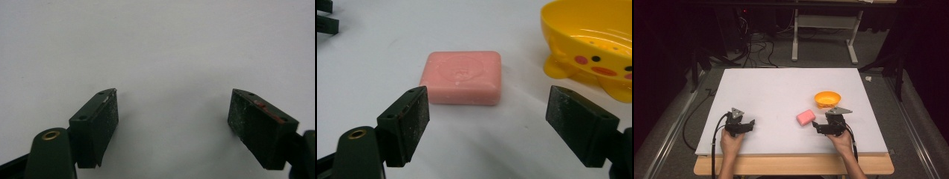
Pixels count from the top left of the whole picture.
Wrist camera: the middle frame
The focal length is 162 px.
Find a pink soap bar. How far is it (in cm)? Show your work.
Position in the image: (462, 77)
Edges: (422, 76), (501, 78)
Span in the image = √((501 - 422)² + (78 - 76)²) = 79 px
Actual span ≈ 7.4 cm
Depth = focal length · actual span / span in the image = 162 · 7.4 / 79 = 15.2 cm
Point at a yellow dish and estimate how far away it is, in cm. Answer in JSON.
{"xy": [591, 45], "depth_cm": 11.4}
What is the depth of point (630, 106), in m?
0.146
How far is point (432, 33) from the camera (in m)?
0.234
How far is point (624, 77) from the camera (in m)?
0.121
